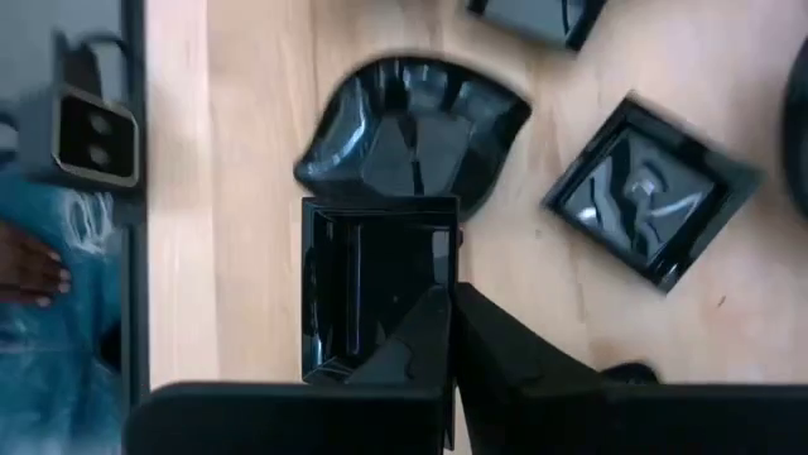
3 cm of clearance, enough for the small glossy black square plate at x=649, y=191? No.
